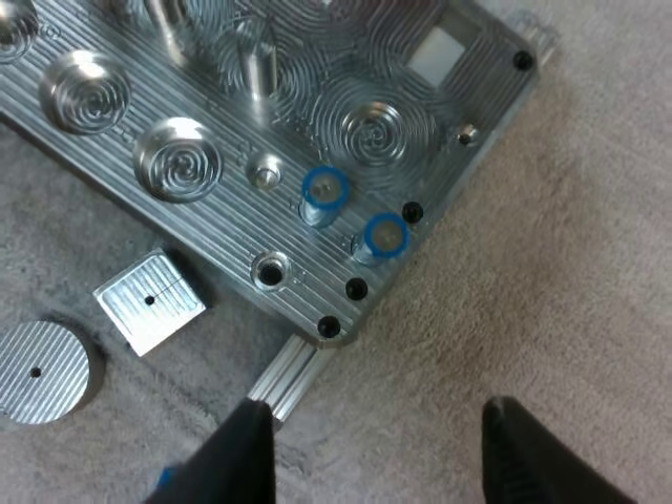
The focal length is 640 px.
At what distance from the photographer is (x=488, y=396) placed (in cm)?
36.0

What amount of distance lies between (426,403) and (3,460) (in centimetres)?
22.3

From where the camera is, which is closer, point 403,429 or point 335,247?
point 335,247

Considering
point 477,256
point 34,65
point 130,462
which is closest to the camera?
point 34,65

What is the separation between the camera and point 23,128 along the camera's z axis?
291 millimetres

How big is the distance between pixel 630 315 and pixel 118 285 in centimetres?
28.3

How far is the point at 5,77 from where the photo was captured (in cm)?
29.0

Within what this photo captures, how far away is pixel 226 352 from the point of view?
1.137 ft

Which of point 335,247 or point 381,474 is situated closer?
point 335,247

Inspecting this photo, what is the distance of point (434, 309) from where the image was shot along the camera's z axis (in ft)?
1.184

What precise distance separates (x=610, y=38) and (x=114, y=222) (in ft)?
1.007

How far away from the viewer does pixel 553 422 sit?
363mm

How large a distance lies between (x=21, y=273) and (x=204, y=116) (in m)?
0.134

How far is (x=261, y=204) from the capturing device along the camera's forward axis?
0.975ft

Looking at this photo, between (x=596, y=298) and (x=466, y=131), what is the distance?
0.443 feet

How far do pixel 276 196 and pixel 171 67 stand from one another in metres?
0.077

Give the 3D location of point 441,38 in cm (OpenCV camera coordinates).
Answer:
(4.7, -11.0, 31.4)

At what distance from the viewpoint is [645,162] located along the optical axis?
382mm

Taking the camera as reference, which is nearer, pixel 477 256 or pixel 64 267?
pixel 64 267

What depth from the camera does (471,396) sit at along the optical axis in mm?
359

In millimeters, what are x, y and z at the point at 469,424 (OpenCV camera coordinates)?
(70, 90, 358)

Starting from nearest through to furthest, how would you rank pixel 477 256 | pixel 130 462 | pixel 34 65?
pixel 34 65 < pixel 130 462 < pixel 477 256

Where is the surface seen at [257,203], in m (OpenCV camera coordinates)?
(-0.040, -0.028, 0.297)
